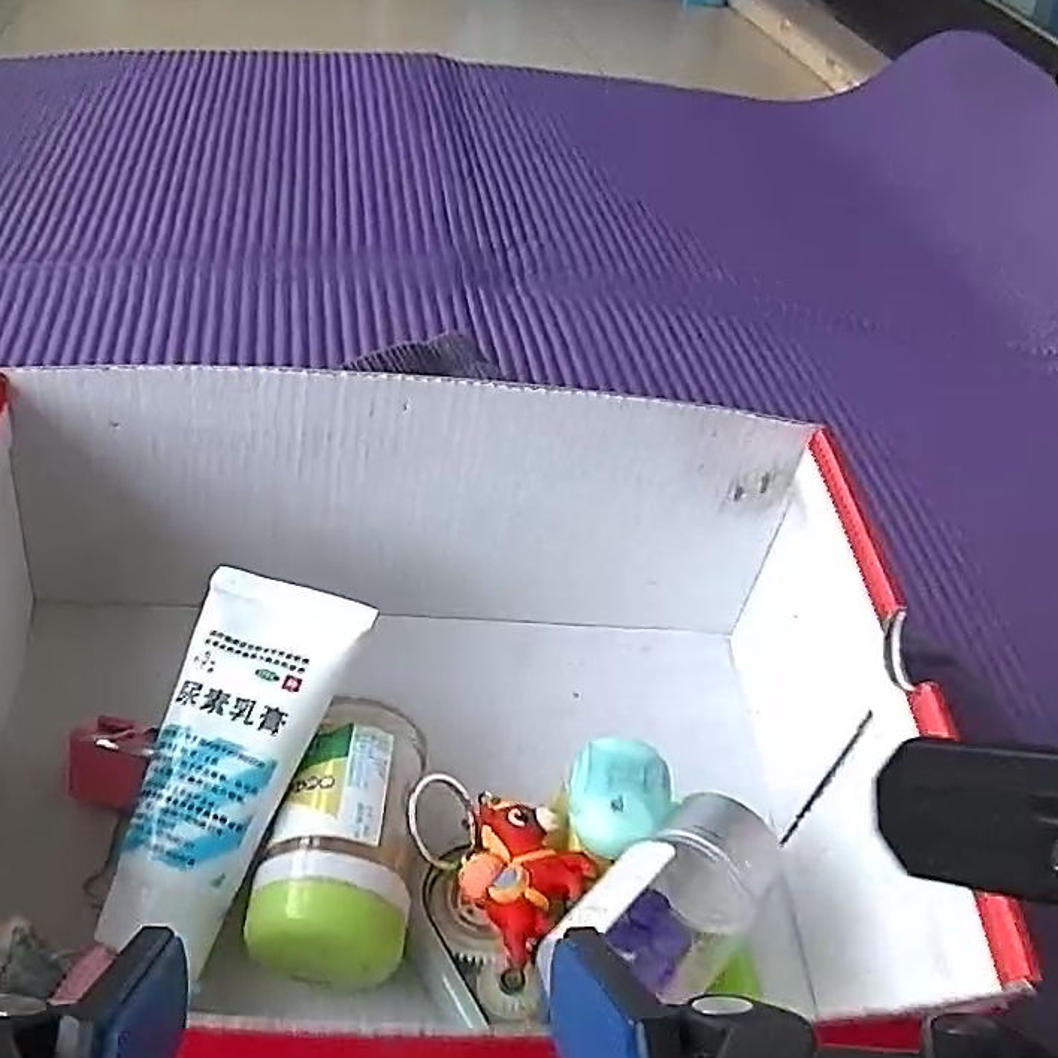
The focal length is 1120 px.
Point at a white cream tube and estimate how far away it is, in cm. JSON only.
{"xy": [241, 767], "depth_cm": 31.9}
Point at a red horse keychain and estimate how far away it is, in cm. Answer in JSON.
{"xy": [517, 871], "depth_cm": 32.1}
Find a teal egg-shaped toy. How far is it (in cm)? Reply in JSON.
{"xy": [617, 789], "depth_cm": 32.1}
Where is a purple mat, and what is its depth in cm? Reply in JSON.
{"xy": [383, 214], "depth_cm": 68.1}
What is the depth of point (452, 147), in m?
0.77
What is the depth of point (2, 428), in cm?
34.2
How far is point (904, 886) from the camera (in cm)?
28.7
